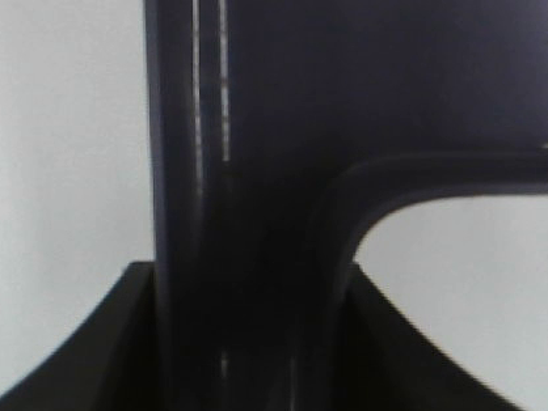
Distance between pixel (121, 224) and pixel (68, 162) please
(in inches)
approximately 1.0 inches
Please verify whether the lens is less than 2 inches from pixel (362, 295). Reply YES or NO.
NO
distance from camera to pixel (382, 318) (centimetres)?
approximately 9.8 centimetres
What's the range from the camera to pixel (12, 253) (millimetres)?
approximately 213 millimetres
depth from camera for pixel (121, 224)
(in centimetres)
approximately 21.3 centimetres
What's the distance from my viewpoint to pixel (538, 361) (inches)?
approximately 9.0 inches
